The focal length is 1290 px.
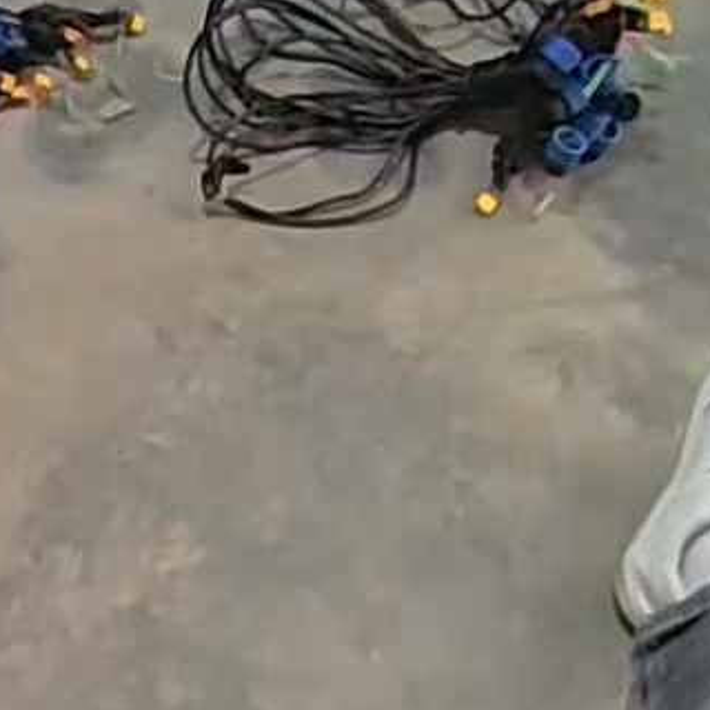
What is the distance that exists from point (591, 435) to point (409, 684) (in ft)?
0.795

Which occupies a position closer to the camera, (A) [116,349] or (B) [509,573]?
(B) [509,573]

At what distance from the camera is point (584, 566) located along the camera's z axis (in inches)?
38.84

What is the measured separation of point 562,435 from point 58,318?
0.434 meters

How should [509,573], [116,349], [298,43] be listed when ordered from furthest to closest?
[298,43] > [116,349] > [509,573]

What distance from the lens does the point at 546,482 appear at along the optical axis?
3.336 feet

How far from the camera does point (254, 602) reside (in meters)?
0.975

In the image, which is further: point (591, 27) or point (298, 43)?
point (298, 43)

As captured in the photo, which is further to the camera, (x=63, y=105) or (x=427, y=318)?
(x=63, y=105)

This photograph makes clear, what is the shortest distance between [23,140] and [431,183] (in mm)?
382

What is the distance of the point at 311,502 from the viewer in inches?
39.85

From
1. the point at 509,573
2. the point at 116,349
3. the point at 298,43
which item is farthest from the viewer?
the point at 298,43

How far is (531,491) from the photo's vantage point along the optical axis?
1012 millimetres

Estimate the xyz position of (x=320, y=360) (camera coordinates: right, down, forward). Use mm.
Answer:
(-29, 5, 1070)

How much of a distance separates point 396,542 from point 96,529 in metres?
0.233

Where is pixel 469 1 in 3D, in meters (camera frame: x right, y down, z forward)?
(0.109, -0.338, 1.242)

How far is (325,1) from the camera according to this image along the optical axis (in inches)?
47.86

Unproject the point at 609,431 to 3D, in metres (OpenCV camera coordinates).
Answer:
(0.198, 0.060, 1.029)

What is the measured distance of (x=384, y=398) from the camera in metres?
1.053

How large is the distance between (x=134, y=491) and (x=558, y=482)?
0.332 m

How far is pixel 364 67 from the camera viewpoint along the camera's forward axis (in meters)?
1.175

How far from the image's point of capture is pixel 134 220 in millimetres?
1146

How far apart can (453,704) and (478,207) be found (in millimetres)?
428
